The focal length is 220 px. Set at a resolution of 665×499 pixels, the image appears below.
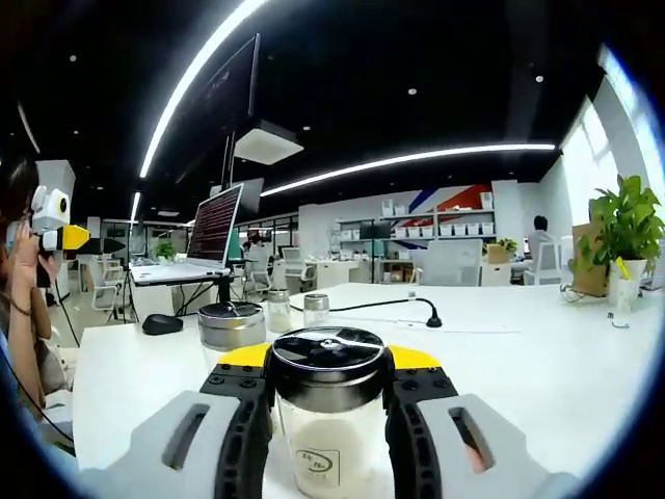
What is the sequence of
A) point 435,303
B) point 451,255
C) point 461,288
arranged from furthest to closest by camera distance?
point 451,255, point 461,288, point 435,303

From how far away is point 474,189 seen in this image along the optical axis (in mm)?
4101

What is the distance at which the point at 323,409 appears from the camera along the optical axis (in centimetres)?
7.2

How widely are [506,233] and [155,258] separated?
6258 millimetres

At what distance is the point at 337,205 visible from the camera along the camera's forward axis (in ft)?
18.231

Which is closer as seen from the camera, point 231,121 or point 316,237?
point 231,121

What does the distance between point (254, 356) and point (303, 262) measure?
377.6 cm

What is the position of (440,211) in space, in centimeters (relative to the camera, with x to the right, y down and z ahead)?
(249.3, -84.4, 450.9)

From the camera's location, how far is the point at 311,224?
5.461m

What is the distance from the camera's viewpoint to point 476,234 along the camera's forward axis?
3987 millimetres

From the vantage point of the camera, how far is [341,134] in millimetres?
2967

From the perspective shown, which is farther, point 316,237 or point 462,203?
point 316,237

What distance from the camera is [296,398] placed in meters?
0.075

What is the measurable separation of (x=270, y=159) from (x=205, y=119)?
3.061 m

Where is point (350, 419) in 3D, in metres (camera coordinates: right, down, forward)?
(0.009, 0.075, 0.075)

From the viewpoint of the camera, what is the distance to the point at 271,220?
5.343 metres
